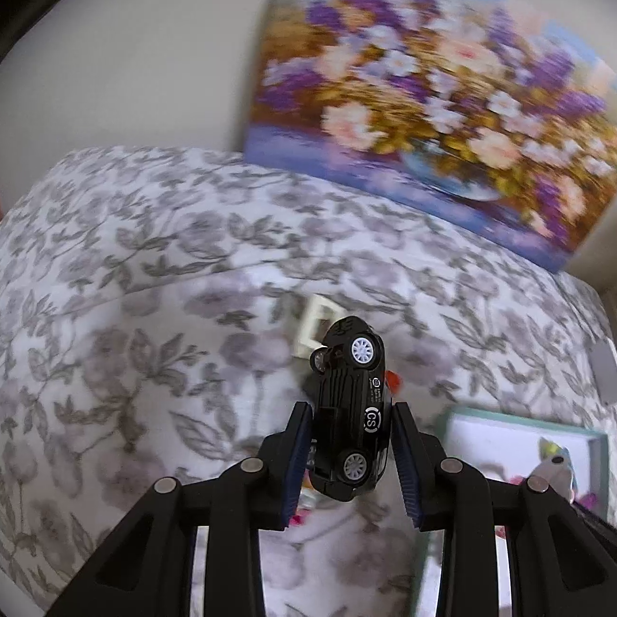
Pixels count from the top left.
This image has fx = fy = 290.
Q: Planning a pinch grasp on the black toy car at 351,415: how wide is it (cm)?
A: About 2.8 centimetres.
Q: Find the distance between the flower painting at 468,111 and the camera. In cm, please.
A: That's 28.0 centimetres.
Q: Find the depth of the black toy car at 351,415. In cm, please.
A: Estimated at 10.0 centimetres.
